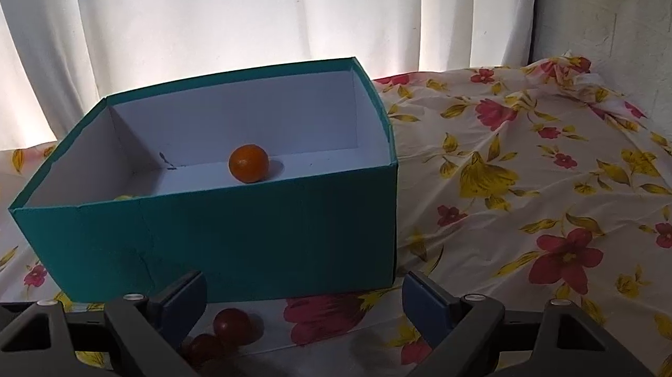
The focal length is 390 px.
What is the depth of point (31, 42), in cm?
42.6
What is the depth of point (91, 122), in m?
0.37
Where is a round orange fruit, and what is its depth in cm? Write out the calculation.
Pixel: (249, 163)
Edges: (228, 163), (270, 163)
Apparent size = 270 - 228 = 42 px
True size ~ 4.4 cm
Distance = focal length * true size / apparent size = 390 * 4.4 / 42 = 40.9 cm
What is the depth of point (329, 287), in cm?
28.0
